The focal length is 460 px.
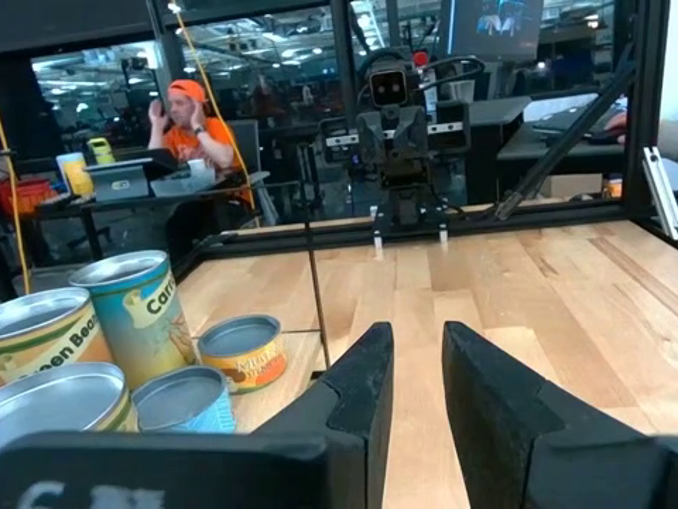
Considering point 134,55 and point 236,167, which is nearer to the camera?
point 236,167

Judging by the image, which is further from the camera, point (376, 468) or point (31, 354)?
point (31, 354)

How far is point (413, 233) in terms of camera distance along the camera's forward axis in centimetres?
75.5

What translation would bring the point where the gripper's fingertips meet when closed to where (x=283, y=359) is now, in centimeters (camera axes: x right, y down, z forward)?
(-6.3, 6.6, 26.7)

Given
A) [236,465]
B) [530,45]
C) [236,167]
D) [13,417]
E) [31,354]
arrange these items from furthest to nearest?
[236,167] → [530,45] → [31,354] → [13,417] → [236,465]

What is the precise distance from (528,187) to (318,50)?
107.02 inches

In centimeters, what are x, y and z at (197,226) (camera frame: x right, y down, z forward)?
(-75.4, -14.7, 250.5)

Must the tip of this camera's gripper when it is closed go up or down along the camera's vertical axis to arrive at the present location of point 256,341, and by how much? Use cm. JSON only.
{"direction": "down", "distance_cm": 5.0}

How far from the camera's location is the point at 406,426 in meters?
0.345

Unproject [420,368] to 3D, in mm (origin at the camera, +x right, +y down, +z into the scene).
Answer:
(75, 105, 416)

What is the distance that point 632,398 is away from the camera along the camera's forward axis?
33.1 cm

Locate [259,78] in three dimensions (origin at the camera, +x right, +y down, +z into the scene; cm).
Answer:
(-53.5, -119.0, 314.5)

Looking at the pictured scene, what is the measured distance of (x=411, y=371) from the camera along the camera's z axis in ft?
1.354

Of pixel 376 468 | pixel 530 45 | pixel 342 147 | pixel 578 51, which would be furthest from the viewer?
pixel 578 51

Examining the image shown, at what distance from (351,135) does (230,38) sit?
9.457 ft

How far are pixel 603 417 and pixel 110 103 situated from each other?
3.773 metres

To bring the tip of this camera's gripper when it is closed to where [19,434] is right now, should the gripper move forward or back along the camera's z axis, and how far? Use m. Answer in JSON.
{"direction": "forward", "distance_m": 0.087}

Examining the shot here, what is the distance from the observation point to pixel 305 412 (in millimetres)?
64

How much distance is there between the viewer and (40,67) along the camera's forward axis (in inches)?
126.95

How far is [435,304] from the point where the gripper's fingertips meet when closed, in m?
0.434

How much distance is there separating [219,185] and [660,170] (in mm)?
1737

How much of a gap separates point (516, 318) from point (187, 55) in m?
3.224

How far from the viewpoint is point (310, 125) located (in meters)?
3.209

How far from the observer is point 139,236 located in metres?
3.468

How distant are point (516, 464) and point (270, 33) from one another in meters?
3.395

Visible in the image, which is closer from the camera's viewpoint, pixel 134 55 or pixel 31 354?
pixel 31 354

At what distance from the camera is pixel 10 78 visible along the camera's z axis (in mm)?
3227
